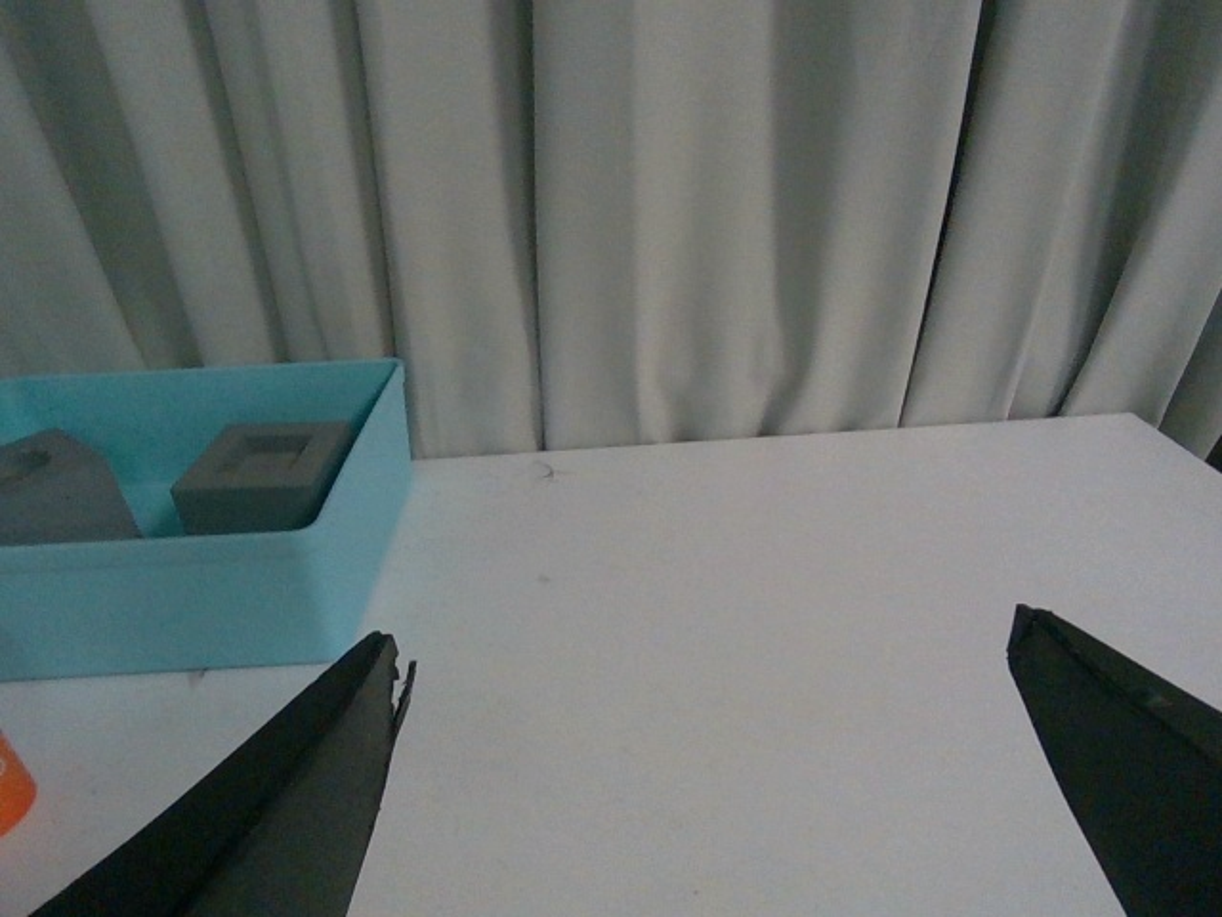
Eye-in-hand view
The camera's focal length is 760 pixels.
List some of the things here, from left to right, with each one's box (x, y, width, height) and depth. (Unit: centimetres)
1. dark gray block: [0, 430, 139, 116]; 49.1 cm
2. gray curtain: [0, 0, 1222, 457]; 54.5 cm
3. dark gray block: [172, 422, 181, 113]; 49.3 cm

